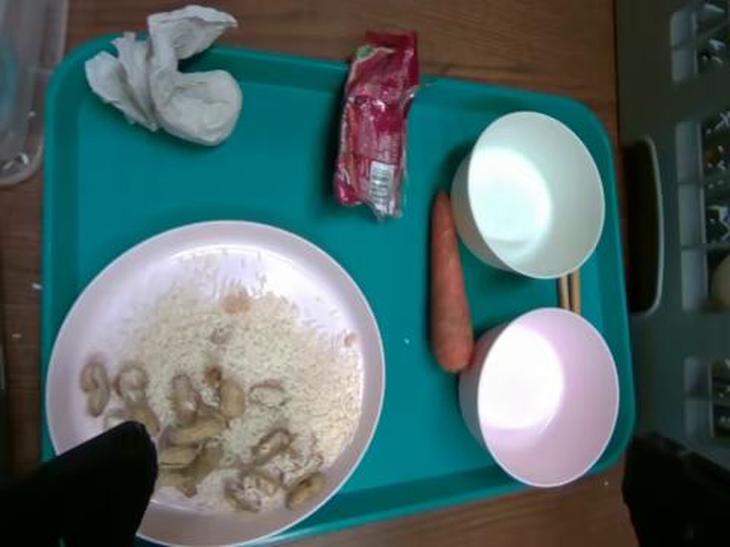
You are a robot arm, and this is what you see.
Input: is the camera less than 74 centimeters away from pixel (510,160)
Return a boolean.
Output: true
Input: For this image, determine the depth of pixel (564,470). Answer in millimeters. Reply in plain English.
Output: From the viewpoint of this photo, pixel (564,470) is 334 millimeters away.
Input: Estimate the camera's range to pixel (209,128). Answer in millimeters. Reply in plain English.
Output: Pixel (209,128) is at a depth of 294 millimeters.
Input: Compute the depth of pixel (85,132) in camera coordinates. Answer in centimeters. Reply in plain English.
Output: Pixel (85,132) is at a depth of 29.6 centimeters.
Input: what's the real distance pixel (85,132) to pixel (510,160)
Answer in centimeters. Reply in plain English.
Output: In the real scene, pixel (85,132) and pixel (510,160) are separated by 28.4 centimeters, point to point.
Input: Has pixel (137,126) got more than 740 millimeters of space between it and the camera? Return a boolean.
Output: false
